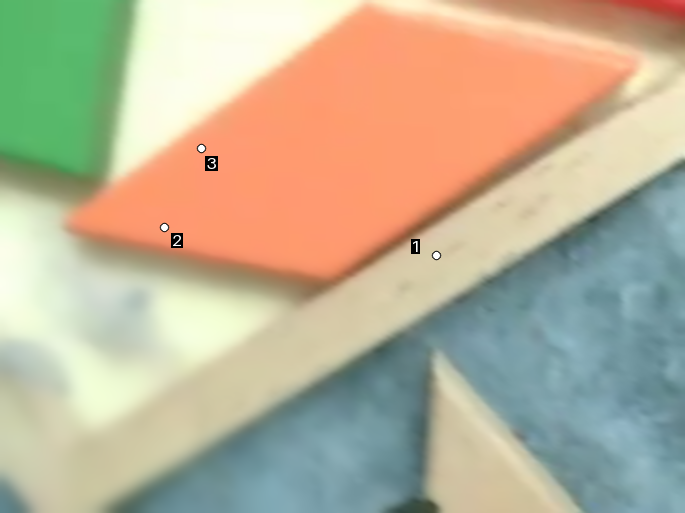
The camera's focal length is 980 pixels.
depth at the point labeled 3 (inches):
5.0
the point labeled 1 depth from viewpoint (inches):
5.0
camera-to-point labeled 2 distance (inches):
5.1
